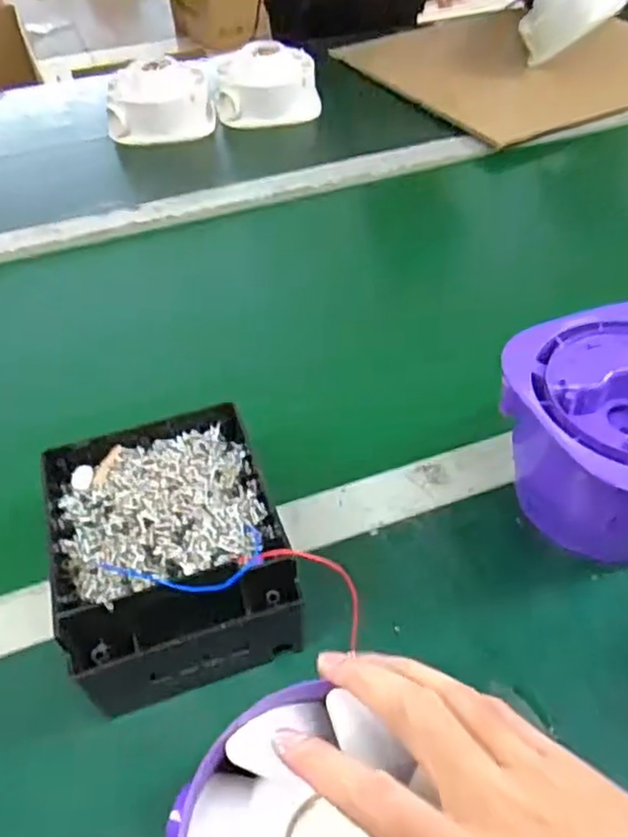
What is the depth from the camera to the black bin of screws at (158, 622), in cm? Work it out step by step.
Opposite edges: (116, 432), (204, 686)
Actual size across the line of sight ≈ 15.6 cm
Size in the image = √((204 − 116)² + (686 − 432)²) = 269 px
Focal length ≈ 670 px
Depth = focal length × actual size ÷ size in the image = 670 × 15.6 ÷ 269 = 38.9 cm
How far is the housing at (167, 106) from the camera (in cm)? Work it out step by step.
Opposite edges: (106, 101), (213, 101)
Actual size across the line of sight ≈ 13.5 cm
Size in the image = 213 − 106 = 107 px
Depth = focal length × actual size ÷ size in the image = 670 × 13.5 ÷ 107 = 84.5 cm
